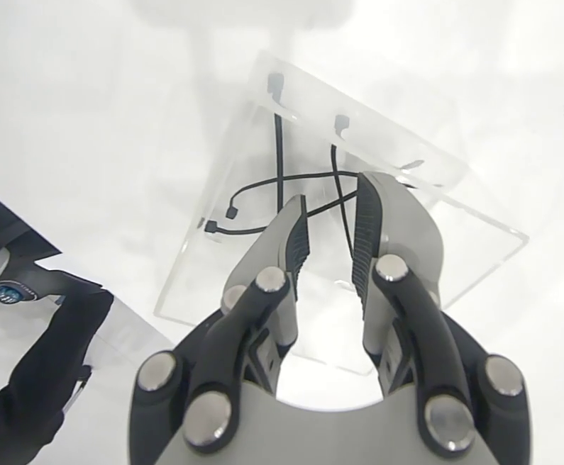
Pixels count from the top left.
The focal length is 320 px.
The camera sees pixel column 209, row 360 at a depth of 2.9 inches.
Along the camera's viewing axis, pixel column 167, row 385 is 3.0 inches out.
Pixel column 504, row 270 is at a depth of 6.1 inches.
